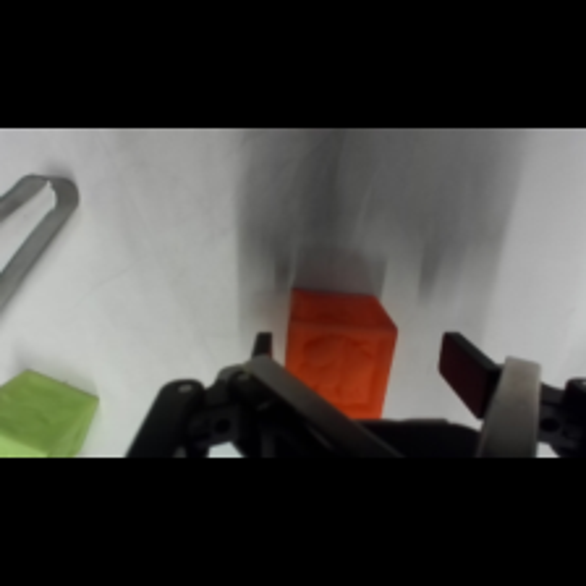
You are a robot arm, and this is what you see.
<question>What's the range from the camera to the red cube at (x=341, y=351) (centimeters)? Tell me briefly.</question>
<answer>15.8cm or so.</answer>
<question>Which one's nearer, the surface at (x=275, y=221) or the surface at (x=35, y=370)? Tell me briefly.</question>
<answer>The surface at (x=275, y=221).</answer>
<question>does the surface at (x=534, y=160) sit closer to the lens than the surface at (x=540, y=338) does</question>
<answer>Yes</answer>
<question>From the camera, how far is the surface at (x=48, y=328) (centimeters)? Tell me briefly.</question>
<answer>Maybe 21.3cm.</answer>
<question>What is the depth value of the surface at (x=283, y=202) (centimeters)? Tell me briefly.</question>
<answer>18.6cm from the camera.</answer>
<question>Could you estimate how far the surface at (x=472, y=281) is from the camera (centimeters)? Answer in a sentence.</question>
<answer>It's about 19.6cm away.</answer>
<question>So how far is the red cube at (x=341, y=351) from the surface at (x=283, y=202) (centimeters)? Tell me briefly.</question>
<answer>9.2cm or so.</answer>
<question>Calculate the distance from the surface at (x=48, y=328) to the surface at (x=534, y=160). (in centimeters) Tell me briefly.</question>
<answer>31.7cm</answer>
